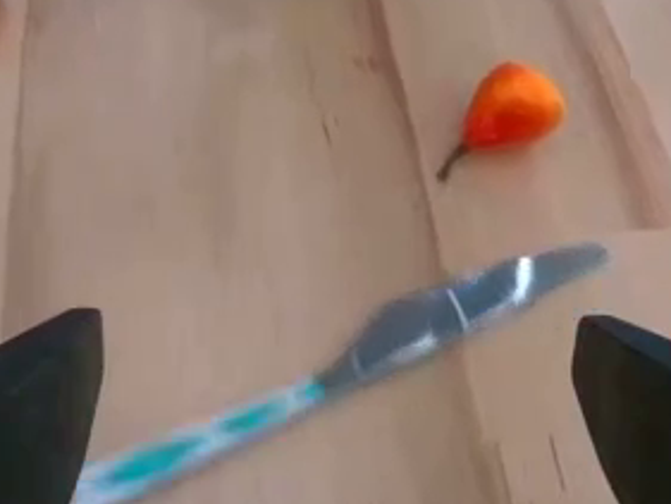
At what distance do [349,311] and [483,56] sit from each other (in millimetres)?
122

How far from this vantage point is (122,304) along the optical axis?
235 millimetres

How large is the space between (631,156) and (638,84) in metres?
0.036

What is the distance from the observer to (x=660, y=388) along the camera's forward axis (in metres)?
0.089

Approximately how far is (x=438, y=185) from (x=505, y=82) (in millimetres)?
41

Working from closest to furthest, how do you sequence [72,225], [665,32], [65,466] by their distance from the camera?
1. [65,466]
2. [72,225]
3. [665,32]

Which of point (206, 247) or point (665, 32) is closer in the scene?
point (206, 247)

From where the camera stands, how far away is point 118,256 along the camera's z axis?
0.241 meters

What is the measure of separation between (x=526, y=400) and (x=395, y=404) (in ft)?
0.133

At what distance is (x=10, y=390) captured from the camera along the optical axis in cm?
7.8

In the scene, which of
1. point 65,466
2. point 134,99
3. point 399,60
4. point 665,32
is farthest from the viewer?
point 665,32

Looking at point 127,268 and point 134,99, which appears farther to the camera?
point 134,99

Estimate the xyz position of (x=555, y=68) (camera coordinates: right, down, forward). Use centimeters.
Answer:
(8.5, -7.1, 30.3)

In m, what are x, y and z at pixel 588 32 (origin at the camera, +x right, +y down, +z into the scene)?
(0.101, -0.089, 0.315)

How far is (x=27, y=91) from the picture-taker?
26.4 cm

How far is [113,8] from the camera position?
0.287 meters

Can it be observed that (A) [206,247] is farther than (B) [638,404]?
Yes

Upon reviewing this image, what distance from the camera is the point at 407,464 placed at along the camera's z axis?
0.226 metres

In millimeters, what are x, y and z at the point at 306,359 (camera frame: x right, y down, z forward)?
(-9, 32, 235)

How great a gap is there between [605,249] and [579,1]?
0.382 feet

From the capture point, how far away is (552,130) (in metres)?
0.271

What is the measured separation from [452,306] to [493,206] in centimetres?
4.2

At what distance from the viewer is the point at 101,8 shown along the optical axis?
286mm
